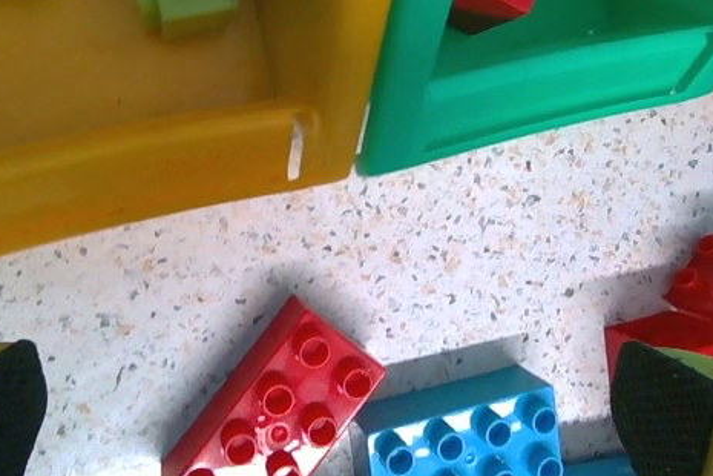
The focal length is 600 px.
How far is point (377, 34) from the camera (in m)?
0.119
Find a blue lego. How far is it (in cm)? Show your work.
Location: (448, 449)
Edge pixels: (355, 473), (557, 422)
Span in pixels = sqrt((557 - 355)**2 + (473 - 422)**2) = 208 px
Physical span ~ 6.5 cm
Distance = focal length * physical span / span in pixels = 600 * 6.5 / 208 = 18.8 cm
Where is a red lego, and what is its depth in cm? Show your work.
Location: (250, 450)
Edge pixels: (218, 390), (314, 466)
Span in pixels = sqrt((314 - 218)**2 + (466 - 390)**2) = 122 px
Physical span ~ 3.5 cm
Distance = focal length * physical span / span in pixels = 600 * 3.5 / 122 = 17.2 cm
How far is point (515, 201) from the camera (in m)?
0.205
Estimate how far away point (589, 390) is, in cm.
21.4
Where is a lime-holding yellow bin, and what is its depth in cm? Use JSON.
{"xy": [5, 120], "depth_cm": 16.1}
